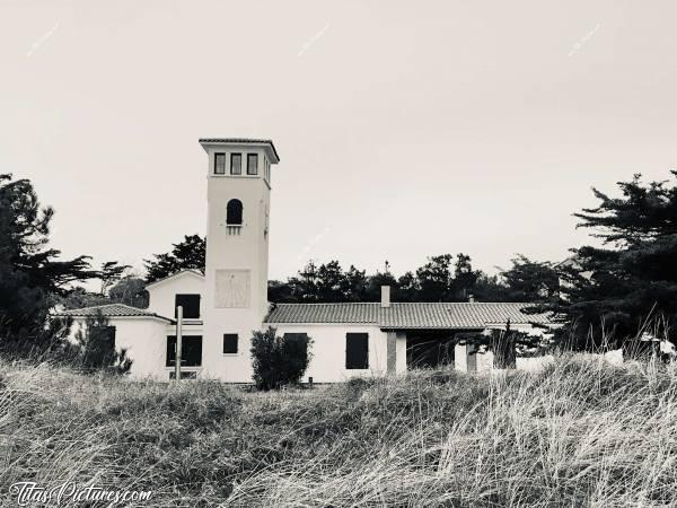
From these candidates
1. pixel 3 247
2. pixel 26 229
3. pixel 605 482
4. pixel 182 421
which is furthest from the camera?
pixel 26 229

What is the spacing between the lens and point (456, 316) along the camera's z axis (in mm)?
33594

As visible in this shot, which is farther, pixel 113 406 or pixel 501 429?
pixel 113 406

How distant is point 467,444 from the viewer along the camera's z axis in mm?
5785

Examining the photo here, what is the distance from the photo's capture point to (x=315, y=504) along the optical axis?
5.02 meters

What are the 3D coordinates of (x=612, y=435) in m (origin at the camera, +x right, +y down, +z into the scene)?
(2.14, 1.42, 5.64)

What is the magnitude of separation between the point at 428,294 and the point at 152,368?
22956 mm

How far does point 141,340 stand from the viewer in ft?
105

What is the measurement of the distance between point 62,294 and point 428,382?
2150cm

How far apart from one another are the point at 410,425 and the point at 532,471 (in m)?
1.56

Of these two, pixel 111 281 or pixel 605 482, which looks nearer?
pixel 605 482

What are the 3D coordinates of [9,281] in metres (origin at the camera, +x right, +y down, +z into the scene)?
(-7.68, 0.65, 16.84)

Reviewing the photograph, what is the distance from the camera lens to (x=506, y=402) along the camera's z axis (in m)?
6.97

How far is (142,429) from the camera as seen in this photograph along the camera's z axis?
6504 millimetres

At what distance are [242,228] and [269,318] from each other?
4340 mm

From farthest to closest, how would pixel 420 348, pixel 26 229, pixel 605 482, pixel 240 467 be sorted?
pixel 420 348, pixel 26 229, pixel 240 467, pixel 605 482

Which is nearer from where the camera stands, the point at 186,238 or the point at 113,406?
the point at 113,406

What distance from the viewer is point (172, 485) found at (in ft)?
17.8

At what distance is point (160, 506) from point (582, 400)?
4.20 m

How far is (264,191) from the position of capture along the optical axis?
3384 centimetres

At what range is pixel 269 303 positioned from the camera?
35312mm

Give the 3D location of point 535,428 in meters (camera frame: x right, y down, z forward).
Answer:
(1.64, 1.45, 6.00)

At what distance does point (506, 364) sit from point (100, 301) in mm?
43006
